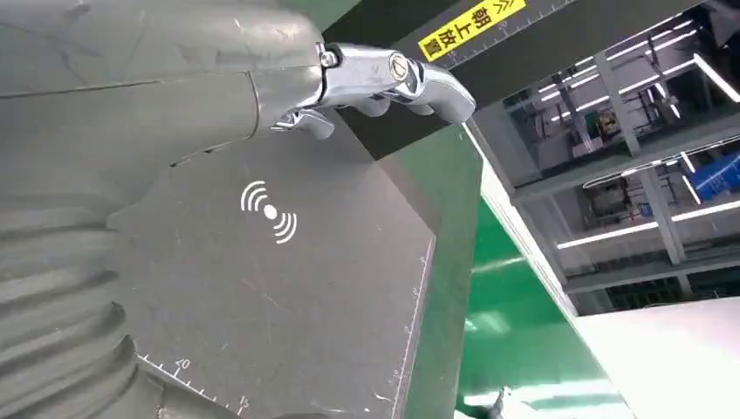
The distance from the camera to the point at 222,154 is 10.8 inches.
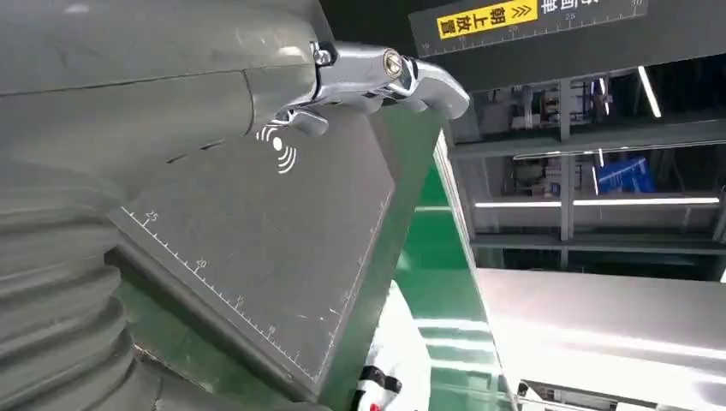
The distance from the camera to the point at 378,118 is 19.9 inches.
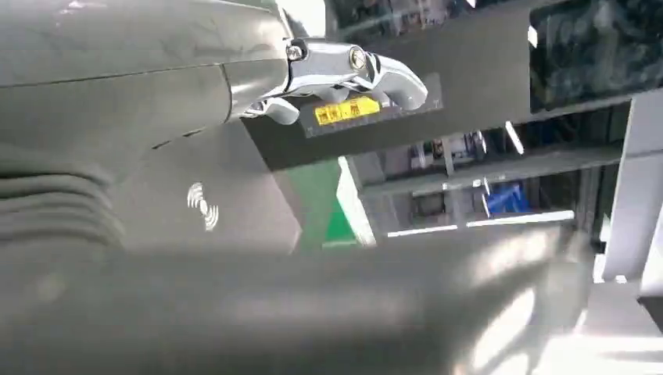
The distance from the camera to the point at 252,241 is 18.9 inches.
